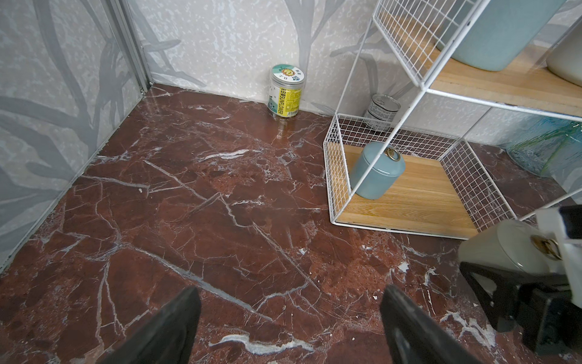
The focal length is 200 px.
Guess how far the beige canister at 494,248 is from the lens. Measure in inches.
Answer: Roughly 10.0 in from the viewpoint.
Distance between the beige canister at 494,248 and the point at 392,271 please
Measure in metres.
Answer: ~0.133 m
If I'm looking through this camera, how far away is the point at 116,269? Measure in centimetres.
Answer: Approximately 26.6 cm.
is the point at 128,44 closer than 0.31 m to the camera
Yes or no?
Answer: no
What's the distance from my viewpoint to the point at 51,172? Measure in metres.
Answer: Looks like 0.339 m.
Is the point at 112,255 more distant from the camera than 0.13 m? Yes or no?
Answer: yes
